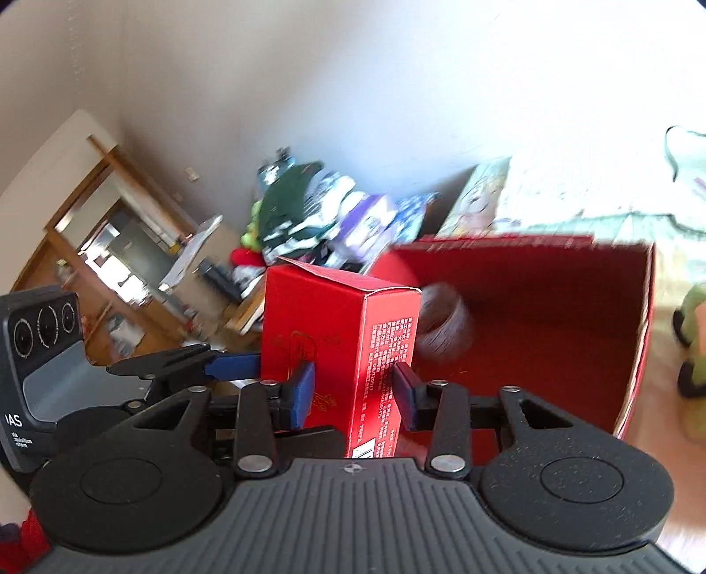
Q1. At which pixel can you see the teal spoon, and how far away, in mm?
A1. I can't see the teal spoon here.

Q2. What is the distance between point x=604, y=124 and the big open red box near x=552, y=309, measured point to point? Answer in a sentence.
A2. I'd say 416mm.

